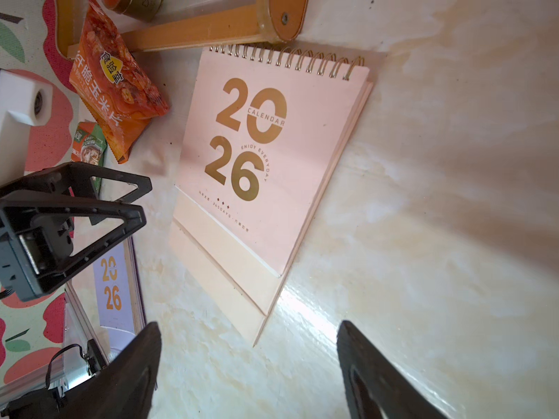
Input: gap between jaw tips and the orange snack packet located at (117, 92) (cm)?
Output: The gap is 27.4cm.
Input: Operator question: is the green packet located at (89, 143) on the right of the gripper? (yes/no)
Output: no
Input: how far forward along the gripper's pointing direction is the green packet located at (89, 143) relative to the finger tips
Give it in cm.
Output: The green packet located at (89, 143) is 35.0cm ahead.
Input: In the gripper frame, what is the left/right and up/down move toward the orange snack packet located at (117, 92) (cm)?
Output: You'd move 14.6cm to the left and 7.4cm up.
